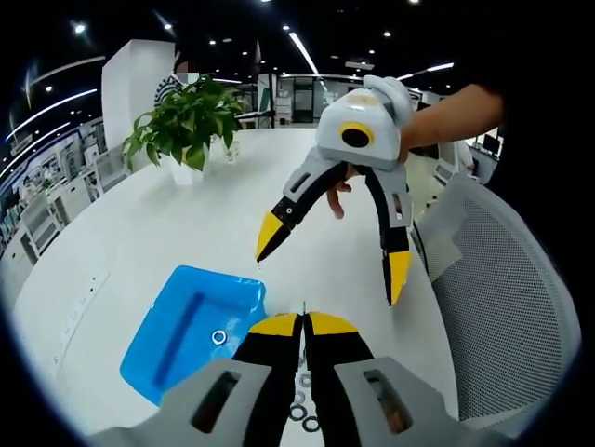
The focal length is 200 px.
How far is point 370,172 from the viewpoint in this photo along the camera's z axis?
182 millimetres

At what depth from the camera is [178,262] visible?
28.6cm

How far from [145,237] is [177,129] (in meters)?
0.286

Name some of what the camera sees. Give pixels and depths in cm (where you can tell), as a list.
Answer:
- blue container (178, 347): 16.5 cm
- potted plant (187, 122): 37.0 cm
- mesh chair (502, 298)

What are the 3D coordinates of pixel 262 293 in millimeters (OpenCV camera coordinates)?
(-41, 72, 195)

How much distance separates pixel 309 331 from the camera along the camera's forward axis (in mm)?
90

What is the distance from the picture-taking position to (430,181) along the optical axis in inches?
114.95

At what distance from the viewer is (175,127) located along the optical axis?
1.296ft

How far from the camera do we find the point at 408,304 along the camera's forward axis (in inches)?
9.02

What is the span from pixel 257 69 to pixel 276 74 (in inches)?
185.07

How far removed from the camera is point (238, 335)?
0.636ft

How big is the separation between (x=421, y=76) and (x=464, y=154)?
4.766m

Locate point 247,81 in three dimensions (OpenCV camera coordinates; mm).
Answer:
(-1575, -4155, 4453)

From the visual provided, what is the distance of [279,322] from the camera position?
3.67 inches

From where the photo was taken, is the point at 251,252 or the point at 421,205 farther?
the point at 421,205

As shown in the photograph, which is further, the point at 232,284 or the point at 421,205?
the point at 421,205

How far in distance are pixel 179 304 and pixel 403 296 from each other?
30.3 centimetres

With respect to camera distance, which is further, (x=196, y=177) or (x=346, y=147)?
(x=196, y=177)
